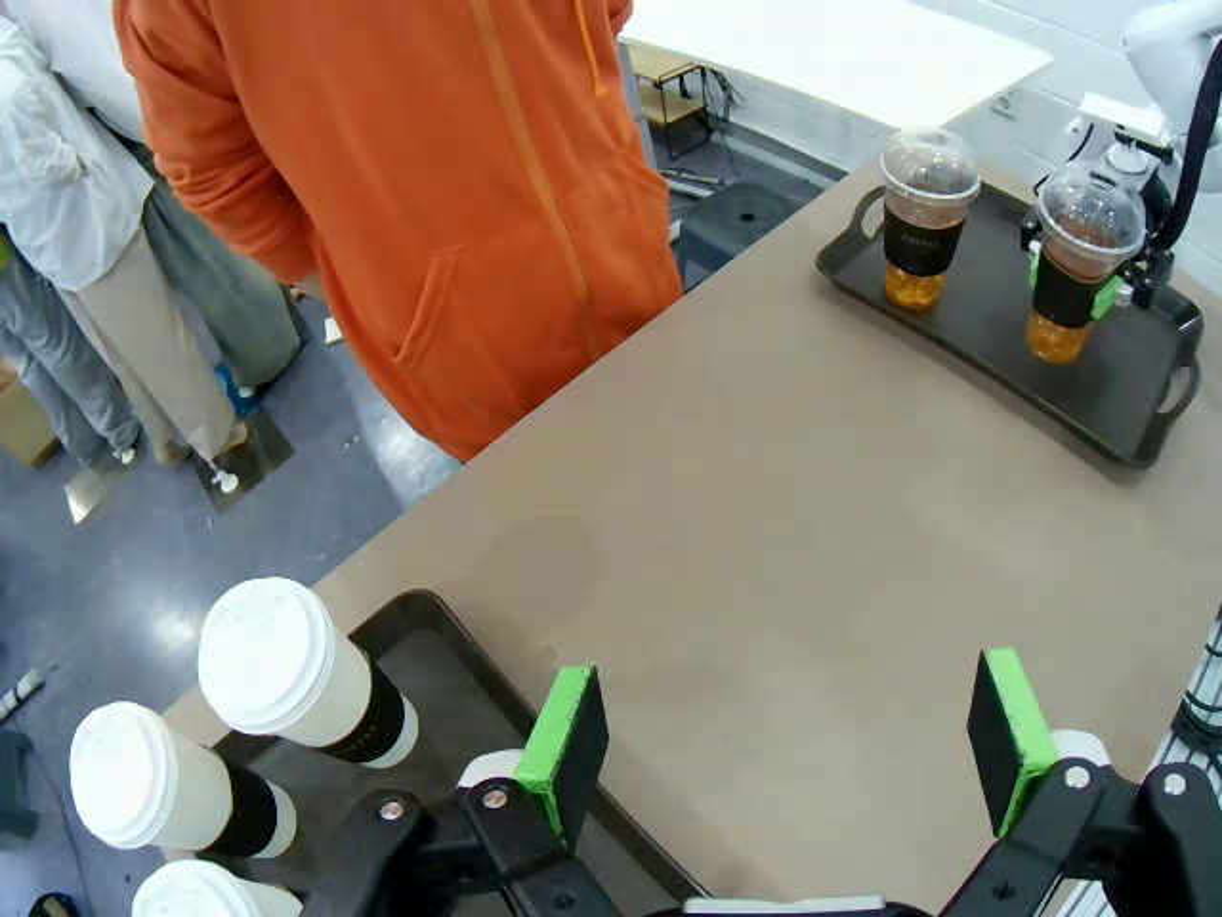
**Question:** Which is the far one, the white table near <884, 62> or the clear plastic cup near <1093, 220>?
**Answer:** The white table.

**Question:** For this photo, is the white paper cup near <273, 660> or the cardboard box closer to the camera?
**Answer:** The white paper cup.

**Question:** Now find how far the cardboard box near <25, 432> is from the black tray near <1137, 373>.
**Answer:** Around 301.4 centimeters.

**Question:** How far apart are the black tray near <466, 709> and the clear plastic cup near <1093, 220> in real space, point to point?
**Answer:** Around 57.6 centimeters.

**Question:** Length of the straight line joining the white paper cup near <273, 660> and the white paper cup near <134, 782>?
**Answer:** Around 12.0 centimeters.

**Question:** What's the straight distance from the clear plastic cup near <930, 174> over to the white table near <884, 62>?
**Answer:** Around 67.3 centimeters.

